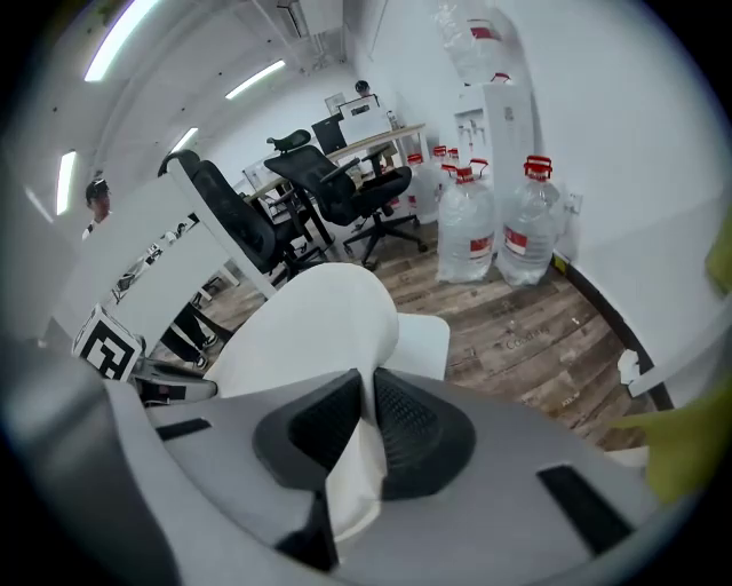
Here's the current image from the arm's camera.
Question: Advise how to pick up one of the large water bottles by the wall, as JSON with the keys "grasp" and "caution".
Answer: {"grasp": "hold it by the red handle at the top", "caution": "lift slowly and keep it upright, as it may be heavy"}

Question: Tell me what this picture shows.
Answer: A fisheye view from a gripper closed around a white object, with black office chairs, desks, large clear bottles and a few people in the room beyond.

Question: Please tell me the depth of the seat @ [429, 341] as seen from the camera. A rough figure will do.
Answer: Estimated at 252 millimeters.

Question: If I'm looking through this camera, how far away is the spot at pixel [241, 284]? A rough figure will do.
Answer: Depth: 1962 millimeters.

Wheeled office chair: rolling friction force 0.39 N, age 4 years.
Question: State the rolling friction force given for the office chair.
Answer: 0.39 N

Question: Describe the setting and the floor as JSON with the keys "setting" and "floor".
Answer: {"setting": "indoor office or workspace", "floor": "wood-look planks"}

